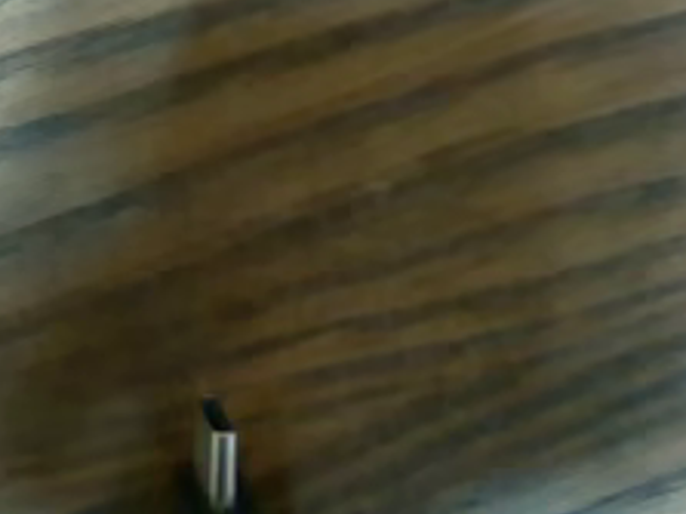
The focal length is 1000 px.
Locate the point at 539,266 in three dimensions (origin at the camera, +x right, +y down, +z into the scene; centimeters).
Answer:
(1.7, 0.1, 9.1)

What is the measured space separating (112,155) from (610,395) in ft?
0.166

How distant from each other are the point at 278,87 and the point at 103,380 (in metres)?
0.032

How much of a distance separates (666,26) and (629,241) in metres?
0.019

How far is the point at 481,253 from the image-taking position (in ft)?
0.298

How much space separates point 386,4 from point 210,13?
0.049 ft

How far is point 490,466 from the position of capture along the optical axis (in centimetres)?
9.7

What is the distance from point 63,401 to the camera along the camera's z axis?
94mm

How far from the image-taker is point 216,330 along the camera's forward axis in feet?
0.302

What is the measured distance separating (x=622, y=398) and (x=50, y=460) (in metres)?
0.054

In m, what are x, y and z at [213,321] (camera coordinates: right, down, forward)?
(-0.012, 0.006, 0.092)

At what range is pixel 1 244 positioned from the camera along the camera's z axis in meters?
0.089

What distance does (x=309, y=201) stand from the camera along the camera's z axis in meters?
0.089

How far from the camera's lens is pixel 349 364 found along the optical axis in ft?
0.306

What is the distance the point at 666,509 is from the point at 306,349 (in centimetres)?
3.8

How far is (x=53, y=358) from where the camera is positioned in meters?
0.092

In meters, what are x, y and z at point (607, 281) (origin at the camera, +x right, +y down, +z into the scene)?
(0.023, 0.002, 0.092)

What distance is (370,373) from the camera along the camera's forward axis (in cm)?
9.4
